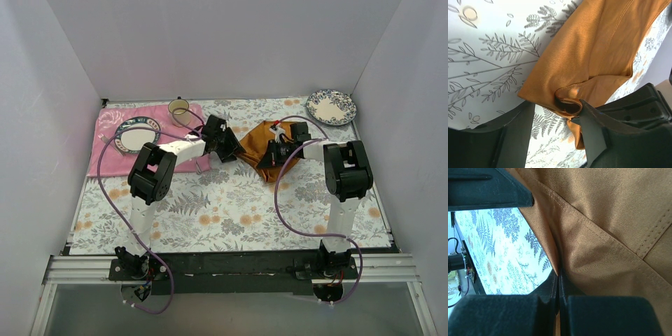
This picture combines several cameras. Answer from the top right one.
How much approach distance remains between the fingertips and the napkin at column 595, row 45? [cm] Roughly is fine. around 8cm
Does reaching the napkin at column 595, row 45 mean moving the hand left or right? right
